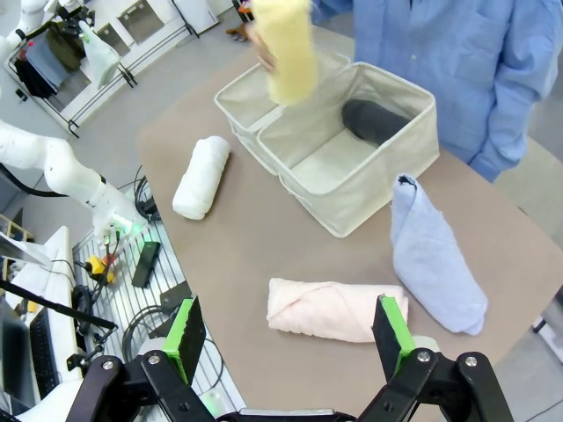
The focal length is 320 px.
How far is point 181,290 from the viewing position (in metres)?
0.814

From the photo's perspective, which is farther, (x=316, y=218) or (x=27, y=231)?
(x=27, y=231)

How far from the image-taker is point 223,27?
3.413 m

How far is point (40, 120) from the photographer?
10.898 feet

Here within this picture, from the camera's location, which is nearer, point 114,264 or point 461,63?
point 461,63

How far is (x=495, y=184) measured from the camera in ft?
4.532

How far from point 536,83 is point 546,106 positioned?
177.9cm

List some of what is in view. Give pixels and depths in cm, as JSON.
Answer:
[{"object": "pink roll", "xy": [339, 309], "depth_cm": 44.1}, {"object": "worktop", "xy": [238, 237], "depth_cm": 66.6}]

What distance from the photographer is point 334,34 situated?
2.513m

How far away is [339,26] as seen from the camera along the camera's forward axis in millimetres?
2554

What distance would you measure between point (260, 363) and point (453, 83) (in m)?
0.606

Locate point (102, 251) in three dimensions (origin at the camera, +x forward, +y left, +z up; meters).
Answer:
(1.006, 0.640, -0.124)

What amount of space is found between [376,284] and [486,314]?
19.7 centimetres

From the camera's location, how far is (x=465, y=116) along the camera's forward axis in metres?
0.510

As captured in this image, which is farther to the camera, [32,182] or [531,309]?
[32,182]

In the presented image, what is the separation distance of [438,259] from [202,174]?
0.524 m

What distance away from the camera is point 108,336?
2.774 ft

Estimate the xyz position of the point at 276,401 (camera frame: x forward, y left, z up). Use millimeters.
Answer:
(473, 10, -309)
